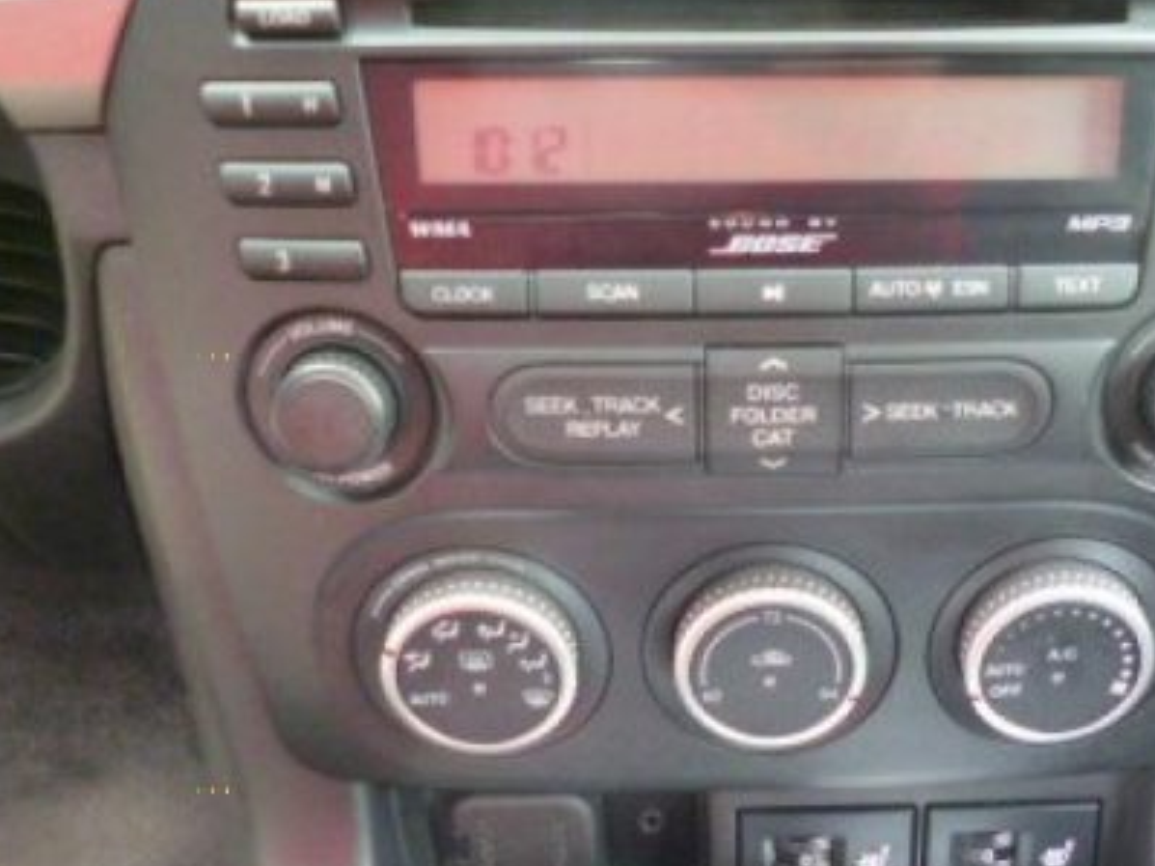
Find the true width of the silver trim ring at (1034, 600). Approximately 4.5cm
Any idea how far the silver trim ring at (1034, 600) is from the center console at (748, 430)? Approximately 8.0cm
